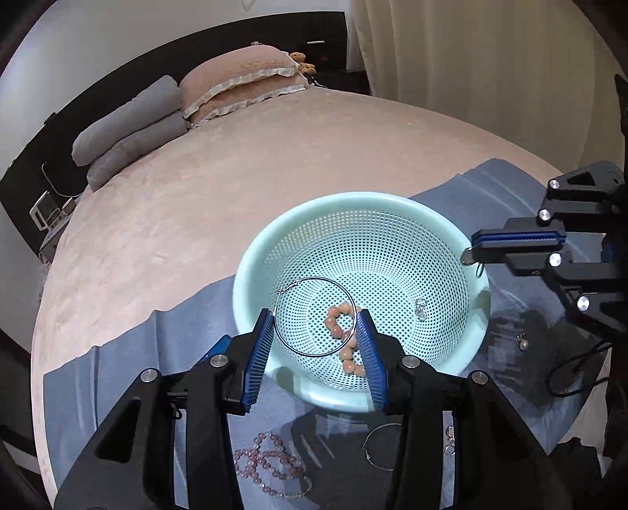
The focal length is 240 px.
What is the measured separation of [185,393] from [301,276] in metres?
0.20

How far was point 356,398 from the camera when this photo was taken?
0.392 feet

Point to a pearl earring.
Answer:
[523,343]

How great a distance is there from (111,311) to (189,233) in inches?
7.65

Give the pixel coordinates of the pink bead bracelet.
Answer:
(271,467)

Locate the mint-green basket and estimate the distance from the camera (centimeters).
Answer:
(275,255), 22.7 centimeters

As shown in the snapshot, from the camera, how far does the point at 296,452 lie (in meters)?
0.15

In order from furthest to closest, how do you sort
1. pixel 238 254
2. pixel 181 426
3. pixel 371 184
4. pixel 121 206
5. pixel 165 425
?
pixel 121 206 → pixel 371 184 → pixel 238 254 → pixel 181 426 → pixel 165 425

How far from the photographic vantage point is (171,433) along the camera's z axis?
0.05 m

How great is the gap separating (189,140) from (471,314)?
1031mm

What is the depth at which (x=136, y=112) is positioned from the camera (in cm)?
72.6

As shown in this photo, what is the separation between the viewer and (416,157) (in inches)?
16.61

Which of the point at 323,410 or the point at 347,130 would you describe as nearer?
the point at 323,410

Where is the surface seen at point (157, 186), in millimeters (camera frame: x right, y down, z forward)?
(-424, -187, 541)

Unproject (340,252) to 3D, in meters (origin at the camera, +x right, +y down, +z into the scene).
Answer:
(0.032, -0.003, 0.272)

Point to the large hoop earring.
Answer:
(316,317)

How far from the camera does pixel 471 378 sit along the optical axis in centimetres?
6.1

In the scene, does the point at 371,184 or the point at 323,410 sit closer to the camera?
the point at 323,410

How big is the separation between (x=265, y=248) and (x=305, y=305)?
7.4cm

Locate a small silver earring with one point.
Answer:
(421, 308)

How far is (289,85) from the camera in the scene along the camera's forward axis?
1033 millimetres

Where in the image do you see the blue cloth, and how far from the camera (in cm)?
(130,361), 21.9 cm

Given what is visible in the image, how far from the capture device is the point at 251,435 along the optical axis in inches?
6.56
